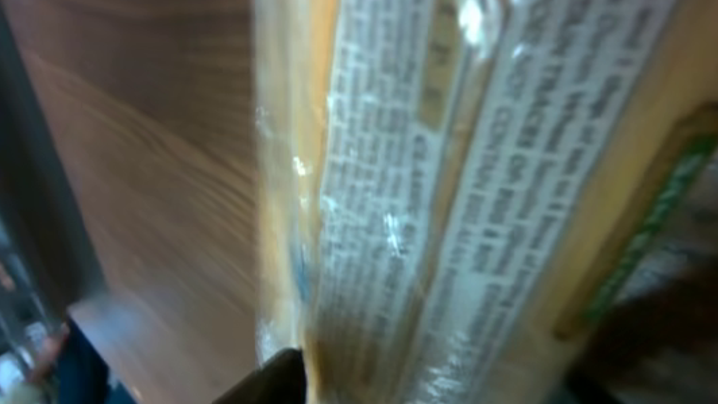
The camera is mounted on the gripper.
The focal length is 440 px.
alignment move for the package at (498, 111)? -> Right by 0.011 m and up by 0.059 m
